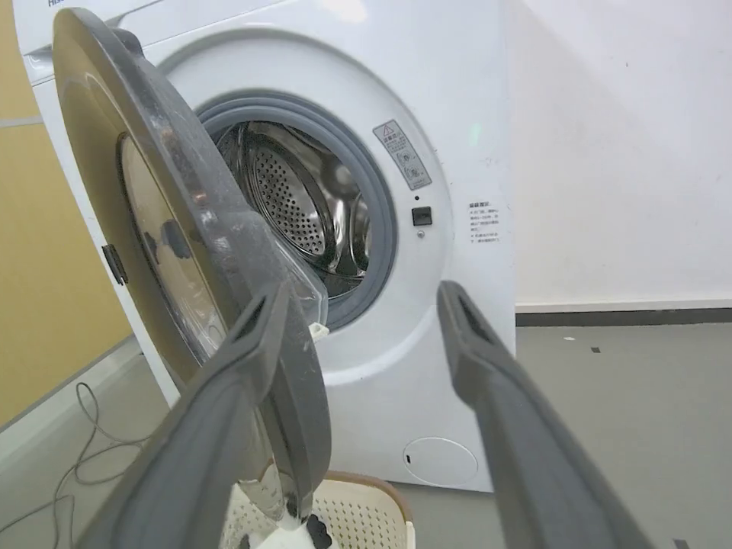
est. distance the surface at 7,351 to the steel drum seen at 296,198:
83.6 centimetres.
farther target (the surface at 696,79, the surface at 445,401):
The surface at 696,79.
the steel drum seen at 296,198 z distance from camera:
89.0 centimetres.
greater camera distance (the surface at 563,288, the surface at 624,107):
The surface at 563,288.
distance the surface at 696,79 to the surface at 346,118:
76.8 centimetres.
